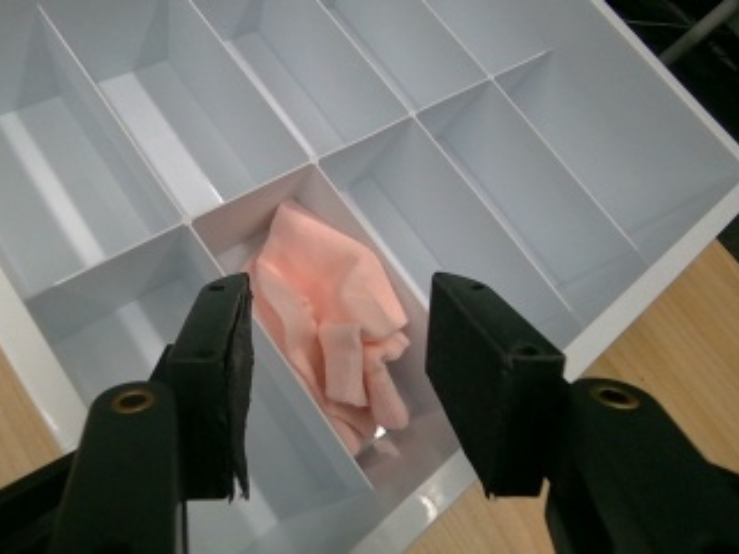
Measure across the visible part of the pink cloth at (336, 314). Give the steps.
True size ≈ 10.0 cm
Endpoints: (273, 221), (407, 420)
Apparent size = √((407 - 273)² + (420 - 221)²) = 240 px
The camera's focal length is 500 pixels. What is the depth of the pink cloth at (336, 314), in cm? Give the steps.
Depth = focal length · true size / apparent size = 500 · 10.0 / 240 = 20.8 cm
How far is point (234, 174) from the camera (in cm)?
25.0
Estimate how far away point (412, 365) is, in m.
0.206
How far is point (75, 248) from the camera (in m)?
0.216
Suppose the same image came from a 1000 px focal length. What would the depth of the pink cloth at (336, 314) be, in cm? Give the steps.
Depth = focal length · true size / apparent size = 1000 · 10.0 / 240 = 41.7 cm
